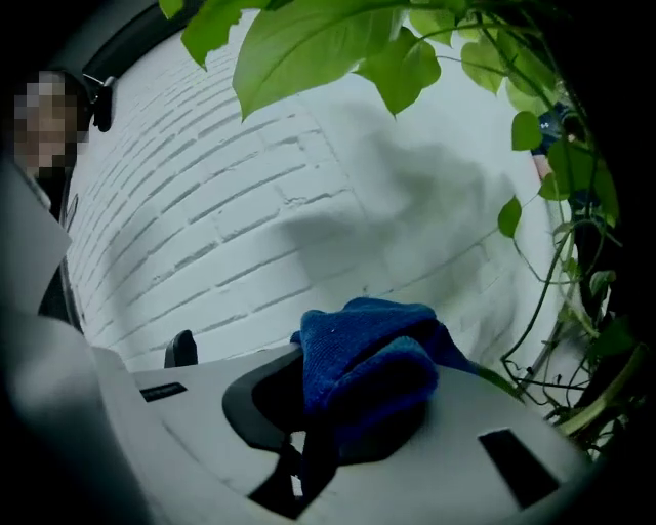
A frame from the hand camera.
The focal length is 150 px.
Question: Measure how far the bunched blue cloth near (364, 355) and pixel (377, 289) are from each other.
Options: 1 inch | 4 inches | 9 inches | 2 inches
Answer: 9 inches

Question: Length of the straight line joining pixel (278, 194) and pixel (275, 274)?
Options: 3 inches | 6 inches
Answer: 6 inches

Question: Pixel (275, 274) is it farther from camera than the bunched blue cloth near (364, 355)?
Options: Yes | No
Answer: Yes

